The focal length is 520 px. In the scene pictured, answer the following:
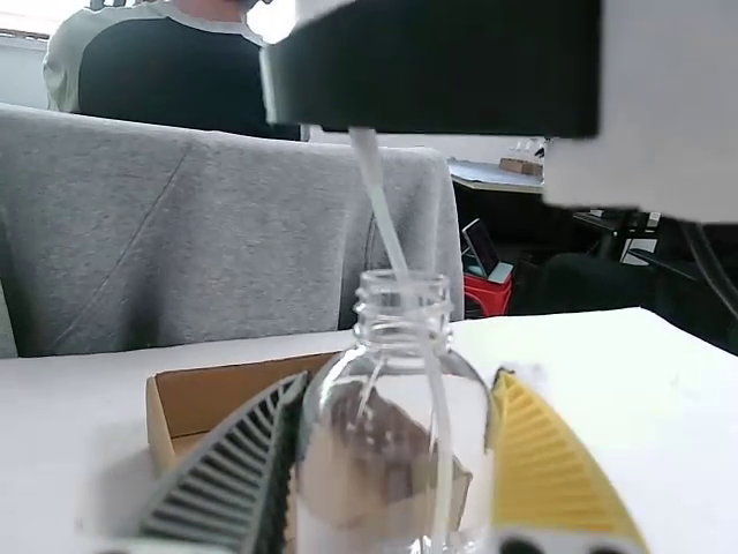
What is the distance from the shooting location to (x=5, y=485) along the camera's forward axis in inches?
13.62

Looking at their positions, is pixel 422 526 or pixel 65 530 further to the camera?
pixel 65 530

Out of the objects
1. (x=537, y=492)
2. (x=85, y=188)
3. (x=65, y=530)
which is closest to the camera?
(x=537, y=492)

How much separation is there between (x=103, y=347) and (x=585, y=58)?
0.542m

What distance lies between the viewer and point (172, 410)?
0.394 m

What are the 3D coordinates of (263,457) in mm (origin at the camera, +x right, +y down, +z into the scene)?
(-19, 32, 94)

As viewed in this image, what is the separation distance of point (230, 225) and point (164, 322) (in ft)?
0.391

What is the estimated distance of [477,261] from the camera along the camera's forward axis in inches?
72.04

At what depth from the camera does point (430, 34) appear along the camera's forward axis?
0.071m

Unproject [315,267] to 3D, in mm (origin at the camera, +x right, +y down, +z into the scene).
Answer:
(-59, -12, 552)

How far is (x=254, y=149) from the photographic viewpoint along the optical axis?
0.484 m

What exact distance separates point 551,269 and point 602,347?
141.6 centimetres

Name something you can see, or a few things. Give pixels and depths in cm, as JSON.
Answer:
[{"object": "bottle", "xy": [392, 439], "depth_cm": 10.2}]

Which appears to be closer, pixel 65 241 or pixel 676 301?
pixel 65 241

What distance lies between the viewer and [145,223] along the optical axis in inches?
18.83

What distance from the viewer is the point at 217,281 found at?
516 millimetres

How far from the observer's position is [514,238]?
2.410 m

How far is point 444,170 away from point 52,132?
395 millimetres
